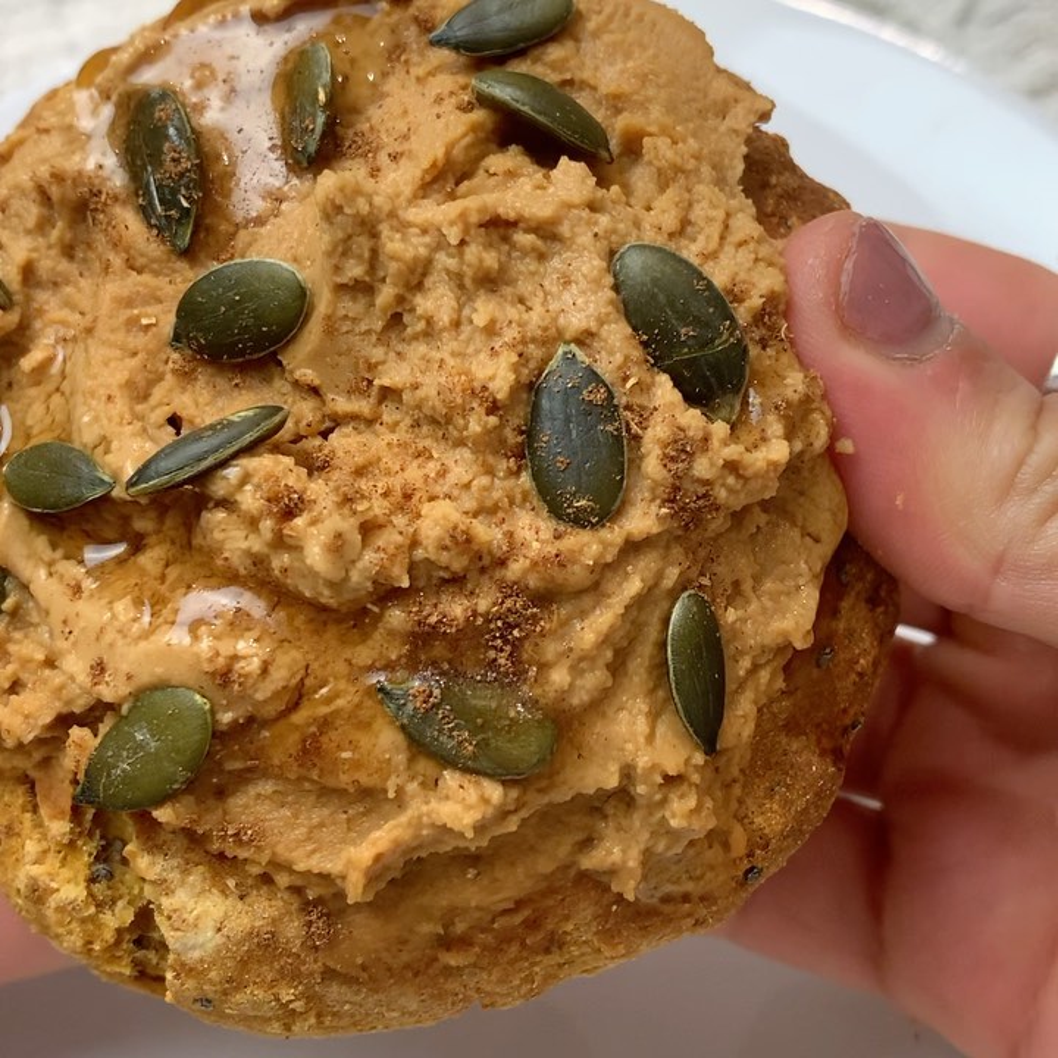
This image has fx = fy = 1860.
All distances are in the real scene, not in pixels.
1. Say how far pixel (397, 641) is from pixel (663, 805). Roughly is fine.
2 cm
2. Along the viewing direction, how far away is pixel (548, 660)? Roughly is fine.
14 cm
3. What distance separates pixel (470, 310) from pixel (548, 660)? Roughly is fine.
3 cm
